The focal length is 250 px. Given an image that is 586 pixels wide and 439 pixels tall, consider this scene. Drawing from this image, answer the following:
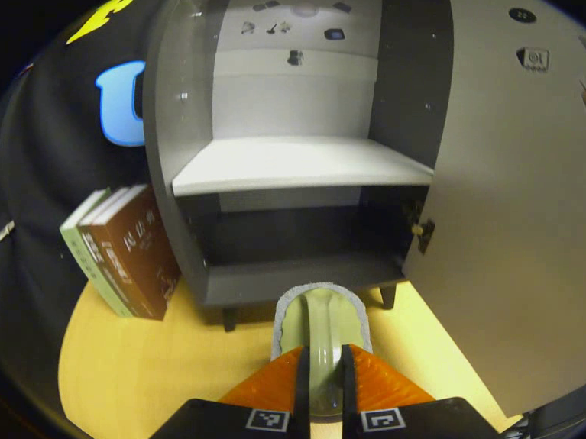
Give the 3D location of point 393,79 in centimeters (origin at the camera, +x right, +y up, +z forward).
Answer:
(18.9, 33.2, 39.0)

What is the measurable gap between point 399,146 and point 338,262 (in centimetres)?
27.2

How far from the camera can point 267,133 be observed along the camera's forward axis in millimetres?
510

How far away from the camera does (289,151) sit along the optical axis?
0.373 meters

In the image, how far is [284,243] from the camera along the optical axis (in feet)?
1.510

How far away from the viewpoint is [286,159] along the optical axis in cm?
33.2

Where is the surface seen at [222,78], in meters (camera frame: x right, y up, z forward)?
(-0.159, 0.338, 0.421)

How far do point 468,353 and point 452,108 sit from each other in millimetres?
372

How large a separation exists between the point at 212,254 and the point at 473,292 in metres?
0.417

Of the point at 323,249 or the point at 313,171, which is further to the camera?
the point at 323,249

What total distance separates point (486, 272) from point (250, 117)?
1.721 ft

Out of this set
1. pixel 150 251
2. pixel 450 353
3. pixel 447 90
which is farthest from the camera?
pixel 150 251

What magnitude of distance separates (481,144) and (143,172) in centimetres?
73.7

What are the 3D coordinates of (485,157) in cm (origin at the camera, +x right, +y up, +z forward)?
(20.8, 8.4, 20.0)

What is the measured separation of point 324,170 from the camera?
0.286 meters

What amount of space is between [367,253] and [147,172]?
61.1cm

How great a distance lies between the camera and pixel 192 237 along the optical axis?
1.080 feet

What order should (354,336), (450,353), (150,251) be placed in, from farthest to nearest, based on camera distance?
(150,251) → (450,353) → (354,336)

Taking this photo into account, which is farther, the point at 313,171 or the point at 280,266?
the point at 280,266

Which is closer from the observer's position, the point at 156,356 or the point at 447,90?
the point at 447,90

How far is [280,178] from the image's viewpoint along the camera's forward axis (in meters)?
0.266

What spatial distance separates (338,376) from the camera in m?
0.108

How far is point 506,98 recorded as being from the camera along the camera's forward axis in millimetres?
148
